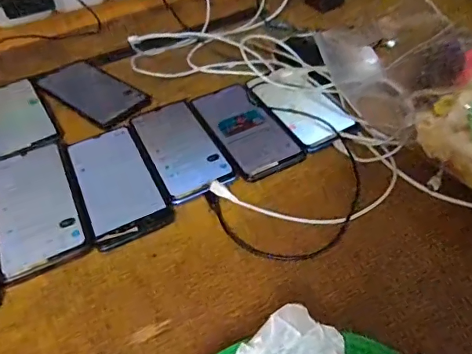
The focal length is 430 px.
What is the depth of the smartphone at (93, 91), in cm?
57.5
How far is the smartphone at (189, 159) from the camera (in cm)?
48.2
